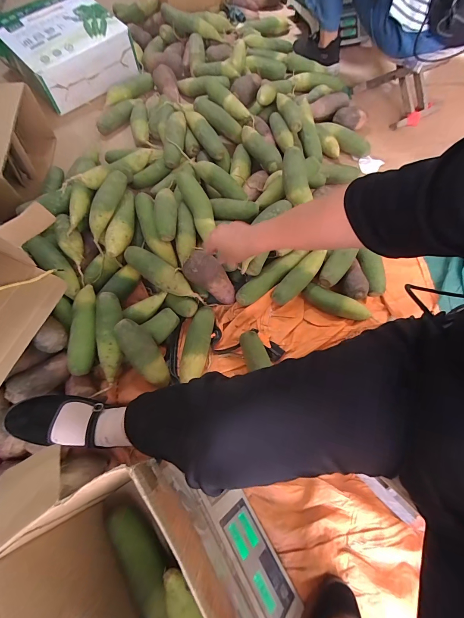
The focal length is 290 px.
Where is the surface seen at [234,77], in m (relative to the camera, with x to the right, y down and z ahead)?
(0.010, -0.812, 1.001)

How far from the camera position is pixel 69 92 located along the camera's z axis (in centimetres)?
99.2

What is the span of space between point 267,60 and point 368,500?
145.6 centimetres

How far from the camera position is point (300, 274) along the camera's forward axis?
0.727m

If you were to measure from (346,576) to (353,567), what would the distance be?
0.068 ft

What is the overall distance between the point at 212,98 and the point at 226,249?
75.3 cm

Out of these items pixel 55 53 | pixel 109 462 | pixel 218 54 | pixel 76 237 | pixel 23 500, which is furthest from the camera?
pixel 218 54

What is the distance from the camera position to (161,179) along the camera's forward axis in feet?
2.947

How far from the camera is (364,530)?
56.8 centimetres

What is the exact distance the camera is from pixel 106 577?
375mm

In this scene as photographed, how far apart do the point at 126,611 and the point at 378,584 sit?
1.516 ft

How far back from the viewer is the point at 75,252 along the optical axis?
27.50 inches

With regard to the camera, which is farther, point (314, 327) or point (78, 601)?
point (314, 327)

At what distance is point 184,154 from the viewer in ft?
2.829

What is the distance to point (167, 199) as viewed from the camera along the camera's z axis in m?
0.727

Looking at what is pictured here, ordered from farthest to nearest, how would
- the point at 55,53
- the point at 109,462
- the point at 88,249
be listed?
the point at 55,53 → the point at 88,249 → the point at 109,462

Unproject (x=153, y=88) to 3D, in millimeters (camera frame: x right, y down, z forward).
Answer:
(-302, -847, 1096)

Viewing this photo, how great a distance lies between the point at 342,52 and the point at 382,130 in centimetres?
42.7

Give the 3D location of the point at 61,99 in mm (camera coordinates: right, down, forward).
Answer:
(-597, -731, 996)

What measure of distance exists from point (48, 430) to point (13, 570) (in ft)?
0.932

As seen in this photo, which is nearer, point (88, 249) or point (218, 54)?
point (88, 249)

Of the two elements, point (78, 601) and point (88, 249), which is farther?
point (88, 249)

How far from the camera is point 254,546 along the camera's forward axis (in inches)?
20.89
